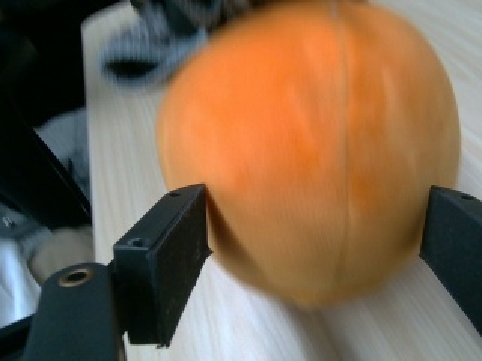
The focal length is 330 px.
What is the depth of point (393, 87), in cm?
9.9
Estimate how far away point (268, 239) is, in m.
0.096
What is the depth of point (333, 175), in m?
0.096
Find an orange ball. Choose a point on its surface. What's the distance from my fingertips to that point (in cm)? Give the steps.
Where the fingertips would meet: pixel (309, 199), depth ≈ 11.2 cm
Orange ball: pixel (311, 142), depth ≈ 9.0 cm
Ahead = object depth − fingertip depth = 9.0 − 11.2 = -2.2 cm
Right of the fingertips ≈ -0.1 cm
Down from the fingertips ≈ -1.7 cm
Total distance = √(ahead² + right² + down²) = √((-2.2)² + (-0.1)² + (-1.7)²) = 2.8 cm
